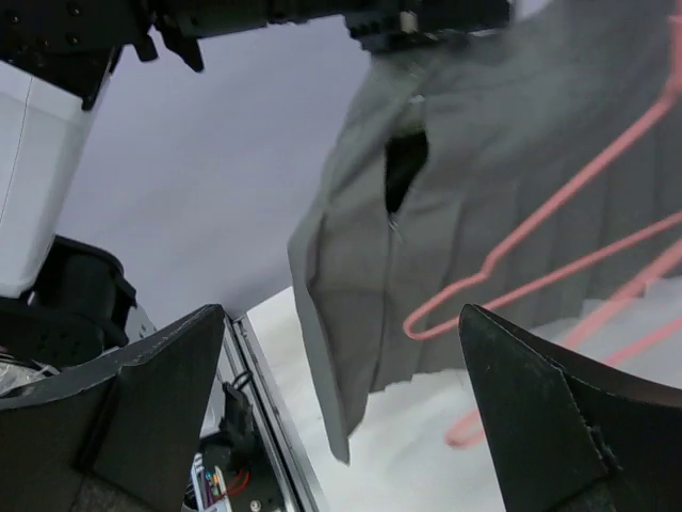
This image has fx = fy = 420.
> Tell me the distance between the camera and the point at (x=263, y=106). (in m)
About 0.658 metres.
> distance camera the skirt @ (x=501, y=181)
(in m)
About 0.312 metres.
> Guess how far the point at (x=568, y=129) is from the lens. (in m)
About 0.306 metres.
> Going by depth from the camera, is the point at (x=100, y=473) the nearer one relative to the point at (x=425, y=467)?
Yes.
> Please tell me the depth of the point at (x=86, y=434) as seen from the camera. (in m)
About 0.071 metres.
